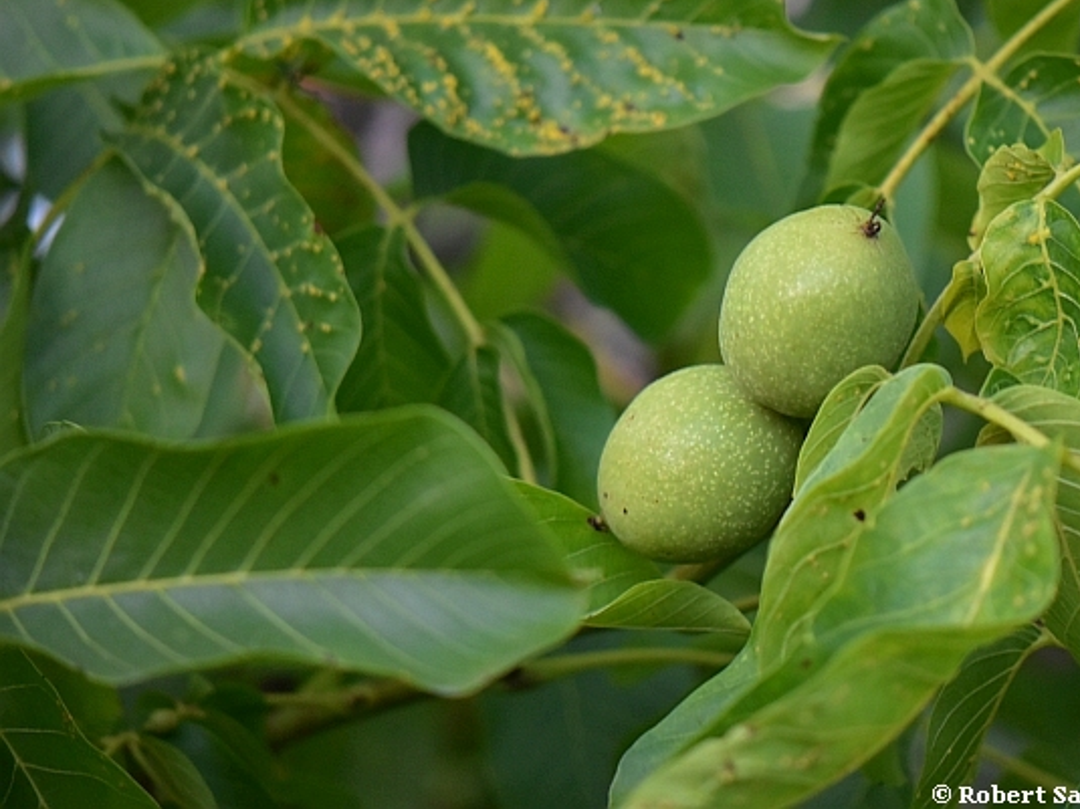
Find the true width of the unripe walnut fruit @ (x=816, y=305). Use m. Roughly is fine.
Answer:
Roughly 0.04 meters.
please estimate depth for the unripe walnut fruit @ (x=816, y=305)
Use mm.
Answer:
Roughly 400 millimeters.
